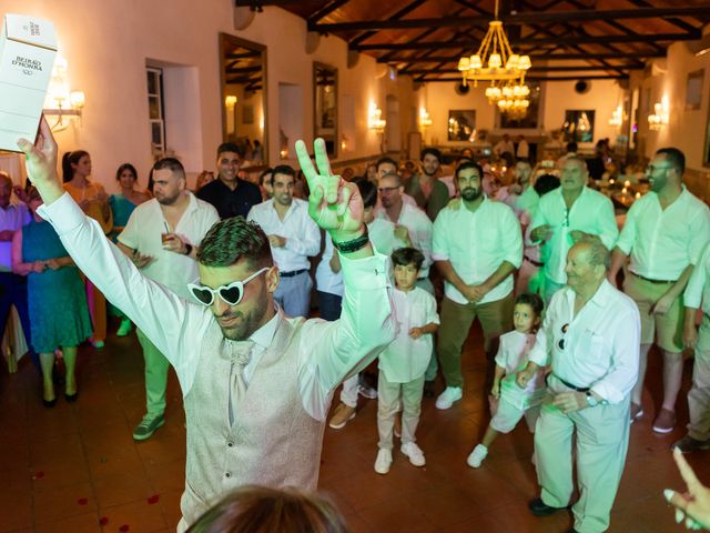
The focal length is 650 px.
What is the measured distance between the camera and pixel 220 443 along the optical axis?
172cm

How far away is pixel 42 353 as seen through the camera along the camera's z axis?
4.54 metres

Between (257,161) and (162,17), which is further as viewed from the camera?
(257,161)

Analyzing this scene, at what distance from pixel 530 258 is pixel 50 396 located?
4.00 m

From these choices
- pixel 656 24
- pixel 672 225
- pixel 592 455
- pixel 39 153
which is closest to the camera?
pixel 39 153

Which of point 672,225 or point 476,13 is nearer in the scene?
point 672,225

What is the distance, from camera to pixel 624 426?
298 cm

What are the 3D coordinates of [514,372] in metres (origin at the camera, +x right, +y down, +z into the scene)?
(0.94, 0.62, 3.80)

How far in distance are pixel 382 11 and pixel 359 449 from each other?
12.3m

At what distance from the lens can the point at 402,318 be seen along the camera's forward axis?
378cm

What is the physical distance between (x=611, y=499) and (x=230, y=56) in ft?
25.9

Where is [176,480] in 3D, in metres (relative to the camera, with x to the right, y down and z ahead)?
(-1.00, 1.20, 3.63)

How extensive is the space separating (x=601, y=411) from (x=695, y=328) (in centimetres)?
148

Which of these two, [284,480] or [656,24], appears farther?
[656,24]

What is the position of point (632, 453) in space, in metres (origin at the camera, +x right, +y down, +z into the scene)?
(1.70, 1.15, 3.97)

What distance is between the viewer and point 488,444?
3.80 meters

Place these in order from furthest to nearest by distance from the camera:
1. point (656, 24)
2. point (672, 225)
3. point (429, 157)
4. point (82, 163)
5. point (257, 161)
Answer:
point (656, 24) > point (257, 161) > point (429, 157) > point (82, 163) > point (672, 225)

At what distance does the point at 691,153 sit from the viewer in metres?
12.7

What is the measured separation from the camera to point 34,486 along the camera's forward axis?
3.55 meters

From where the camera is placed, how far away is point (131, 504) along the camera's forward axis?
3393 mm

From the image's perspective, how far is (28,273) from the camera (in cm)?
453

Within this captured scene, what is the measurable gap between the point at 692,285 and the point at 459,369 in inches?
64.8

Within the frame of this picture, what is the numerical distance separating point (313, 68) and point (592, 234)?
8.99 m
